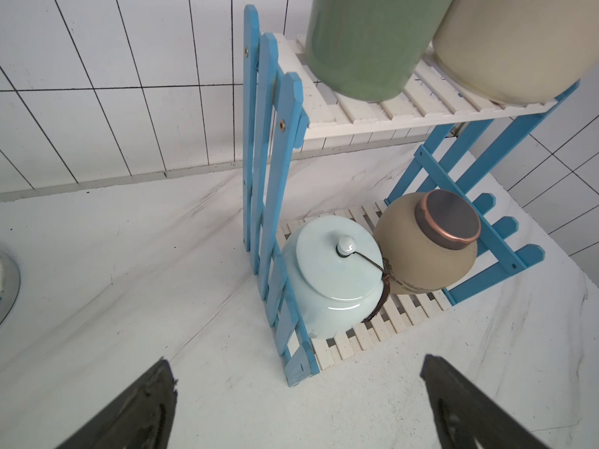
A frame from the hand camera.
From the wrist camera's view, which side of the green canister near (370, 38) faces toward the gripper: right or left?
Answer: left
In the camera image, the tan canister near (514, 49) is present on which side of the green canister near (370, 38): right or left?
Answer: right
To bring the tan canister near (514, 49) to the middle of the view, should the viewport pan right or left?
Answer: right
